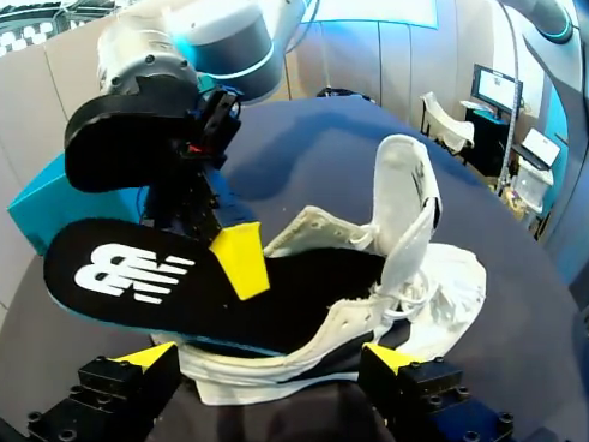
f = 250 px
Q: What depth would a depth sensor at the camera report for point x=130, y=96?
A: 5 in
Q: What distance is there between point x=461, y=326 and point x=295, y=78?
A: 88 in
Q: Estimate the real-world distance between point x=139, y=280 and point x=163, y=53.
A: 7 in
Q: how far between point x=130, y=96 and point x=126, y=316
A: 5 in
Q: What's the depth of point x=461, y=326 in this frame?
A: 6 in
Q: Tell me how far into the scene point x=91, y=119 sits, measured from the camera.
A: 4 in
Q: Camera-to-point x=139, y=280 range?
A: 4 in
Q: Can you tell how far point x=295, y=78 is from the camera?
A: 77 in
